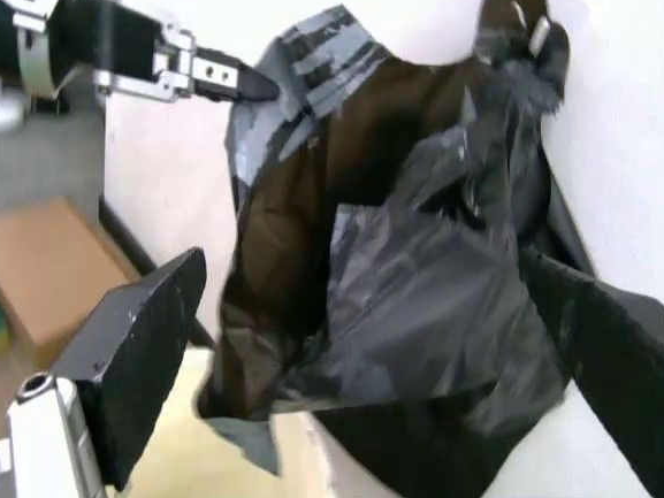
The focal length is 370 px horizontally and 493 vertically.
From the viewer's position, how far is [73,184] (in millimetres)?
949

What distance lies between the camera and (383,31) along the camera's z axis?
0.394 m

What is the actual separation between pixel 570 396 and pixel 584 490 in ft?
0.214

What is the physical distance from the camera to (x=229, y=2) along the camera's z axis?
51.6 centimetres

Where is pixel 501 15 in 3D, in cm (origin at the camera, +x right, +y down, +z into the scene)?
(13.5, -14.0, 30.3)

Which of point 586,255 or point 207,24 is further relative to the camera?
point 207,24

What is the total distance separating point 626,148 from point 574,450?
7.80 inches

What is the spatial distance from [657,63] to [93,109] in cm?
139.8

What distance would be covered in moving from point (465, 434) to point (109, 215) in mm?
776

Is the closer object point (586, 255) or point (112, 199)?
point (586, 255)

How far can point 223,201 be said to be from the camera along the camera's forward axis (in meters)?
0.578

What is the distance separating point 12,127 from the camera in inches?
39.69

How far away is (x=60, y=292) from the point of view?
25.75 inches

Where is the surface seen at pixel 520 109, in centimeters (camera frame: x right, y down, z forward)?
(14.7, -8.1, 29.6)

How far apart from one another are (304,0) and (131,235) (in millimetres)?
529

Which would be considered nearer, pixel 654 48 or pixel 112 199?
pixel 654 48

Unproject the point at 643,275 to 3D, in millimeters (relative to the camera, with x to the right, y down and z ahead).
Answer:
(243, 15, 296)

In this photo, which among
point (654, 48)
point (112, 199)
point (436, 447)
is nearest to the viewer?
point (654, 48)

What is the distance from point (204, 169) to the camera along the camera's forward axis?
59.3 centimetres

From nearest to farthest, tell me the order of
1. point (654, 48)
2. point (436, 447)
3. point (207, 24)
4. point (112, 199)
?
point (654, 48) → point (436, 447) → point (207, 24) → point (112, 199)

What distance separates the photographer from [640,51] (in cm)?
28.2

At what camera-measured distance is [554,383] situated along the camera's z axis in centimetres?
31.7

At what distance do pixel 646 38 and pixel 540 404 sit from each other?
22.7 centimetres
